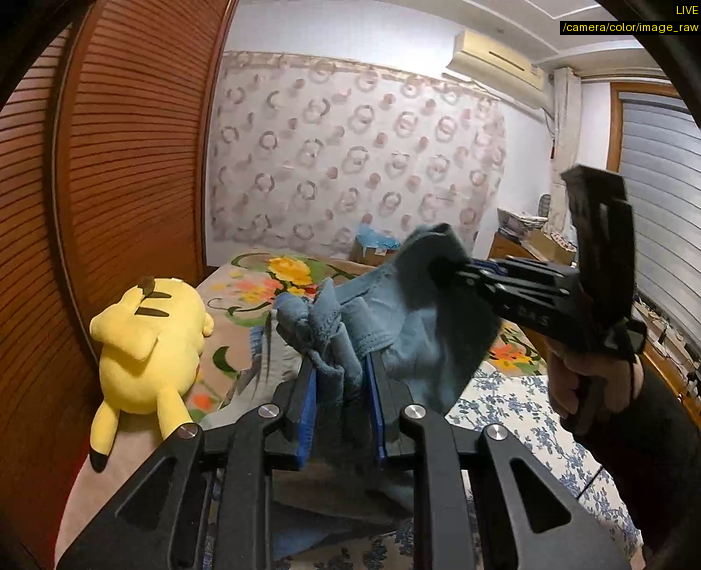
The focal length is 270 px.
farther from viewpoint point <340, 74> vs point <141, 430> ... point <340, 74>
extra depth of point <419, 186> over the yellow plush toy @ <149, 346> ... 143 cm
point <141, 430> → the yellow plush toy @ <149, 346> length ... 20 cm
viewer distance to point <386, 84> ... 145 cm
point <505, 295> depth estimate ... 15 cm
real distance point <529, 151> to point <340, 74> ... 162 cm
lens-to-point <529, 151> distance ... 162 cm
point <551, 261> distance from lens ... 138 cm
